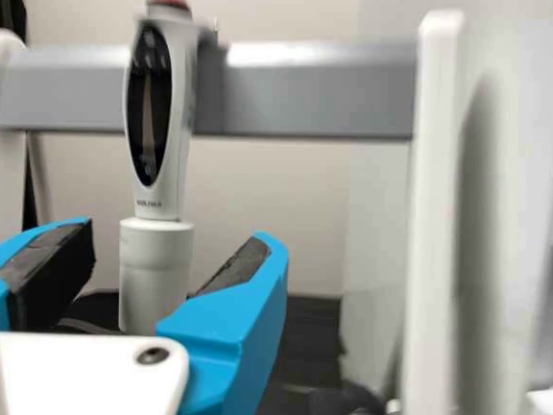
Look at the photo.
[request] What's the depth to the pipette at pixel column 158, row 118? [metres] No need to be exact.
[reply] around 0.19 metres
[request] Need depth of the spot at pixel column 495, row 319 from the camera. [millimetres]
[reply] around 211 millimetres
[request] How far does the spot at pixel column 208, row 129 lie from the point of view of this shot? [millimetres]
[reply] around 232 millimetres
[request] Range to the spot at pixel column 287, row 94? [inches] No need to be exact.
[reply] around 9 inches
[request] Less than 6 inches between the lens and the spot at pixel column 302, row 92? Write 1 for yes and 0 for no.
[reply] 0
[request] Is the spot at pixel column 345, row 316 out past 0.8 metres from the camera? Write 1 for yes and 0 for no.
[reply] 0
